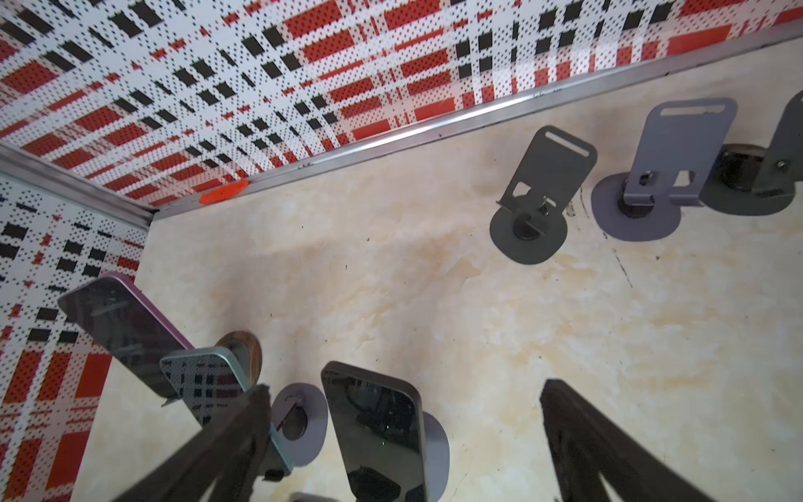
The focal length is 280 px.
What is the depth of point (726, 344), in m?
0.26
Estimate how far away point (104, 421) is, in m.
0.43
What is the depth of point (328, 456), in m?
0.32
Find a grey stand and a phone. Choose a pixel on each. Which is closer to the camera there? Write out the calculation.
Grey stand: pixel (637, 199), depth ≈ 26.9 cm
Phone: pixel (374, 403), depth ≈ 18.0 cm
Comparison: 18.0 < 26.9
Answer: phone
